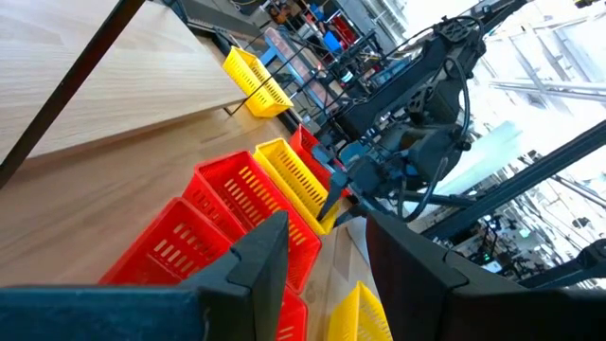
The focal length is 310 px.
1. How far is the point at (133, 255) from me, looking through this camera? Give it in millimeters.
229 millimeters.
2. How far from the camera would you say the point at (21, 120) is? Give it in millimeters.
Its depth is about 203 millimeters.
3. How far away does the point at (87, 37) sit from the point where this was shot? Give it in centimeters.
Approximately 30.8 centimeters.
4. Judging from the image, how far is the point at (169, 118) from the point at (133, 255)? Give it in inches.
It's about 6.2 inches.
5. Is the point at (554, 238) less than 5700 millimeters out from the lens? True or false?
True.
